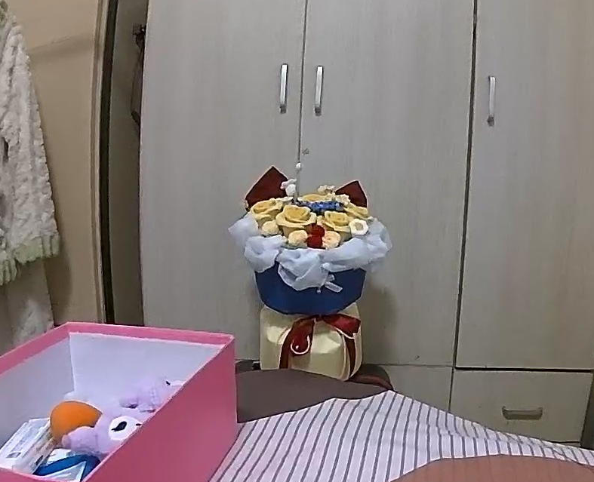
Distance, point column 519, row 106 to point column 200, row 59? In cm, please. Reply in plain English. I get 69.1 cm.
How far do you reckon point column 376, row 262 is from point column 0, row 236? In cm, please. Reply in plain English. Close to 86.6 cm.
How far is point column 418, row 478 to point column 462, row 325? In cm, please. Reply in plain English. ~76.8 cm
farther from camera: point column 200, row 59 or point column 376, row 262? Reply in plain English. Probably point column 200, row 59.
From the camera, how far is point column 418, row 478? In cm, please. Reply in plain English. The depth is 48.0 cm.
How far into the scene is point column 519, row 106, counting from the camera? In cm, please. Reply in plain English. About 113.4 cm from the camera.
